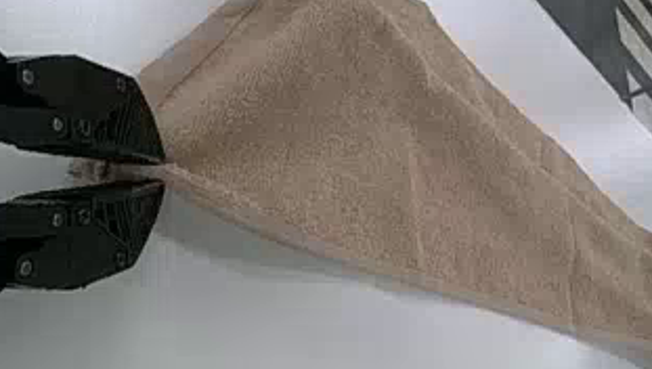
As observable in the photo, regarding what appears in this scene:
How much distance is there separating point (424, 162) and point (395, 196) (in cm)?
4.5

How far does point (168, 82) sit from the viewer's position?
8.84 inches

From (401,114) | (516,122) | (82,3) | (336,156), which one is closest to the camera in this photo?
(82,3)

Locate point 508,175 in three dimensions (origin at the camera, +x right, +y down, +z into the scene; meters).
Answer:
(0.144, -0.008, 0.362)

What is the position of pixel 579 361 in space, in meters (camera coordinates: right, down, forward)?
(0.204, 0.142, 0.370)

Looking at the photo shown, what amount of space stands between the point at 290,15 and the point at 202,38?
0.165ft

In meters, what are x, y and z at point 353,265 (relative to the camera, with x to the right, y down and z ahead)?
(0.015, 0.046, 0.261)

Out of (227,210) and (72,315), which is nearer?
(72,315)

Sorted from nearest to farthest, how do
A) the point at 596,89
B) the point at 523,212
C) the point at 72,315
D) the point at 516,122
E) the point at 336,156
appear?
the point at 72,315, the point at 336,156, the point at 523,212, the point at 516,122, the point at 596,89

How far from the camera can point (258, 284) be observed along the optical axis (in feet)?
0.728

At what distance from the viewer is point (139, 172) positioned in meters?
0.190

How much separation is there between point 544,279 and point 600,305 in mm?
78

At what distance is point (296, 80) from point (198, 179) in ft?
0.256

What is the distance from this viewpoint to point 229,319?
0.207 m

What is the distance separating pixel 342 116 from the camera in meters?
0.278

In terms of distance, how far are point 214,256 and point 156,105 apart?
0.078 m

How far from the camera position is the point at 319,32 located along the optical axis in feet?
0.819

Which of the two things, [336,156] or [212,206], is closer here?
[212,206]

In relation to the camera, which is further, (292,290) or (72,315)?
(292,290)

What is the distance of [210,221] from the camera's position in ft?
0.711

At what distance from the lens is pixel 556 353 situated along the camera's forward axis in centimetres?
35.5

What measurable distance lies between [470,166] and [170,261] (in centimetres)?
23.5

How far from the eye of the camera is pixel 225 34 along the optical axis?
0.821ft
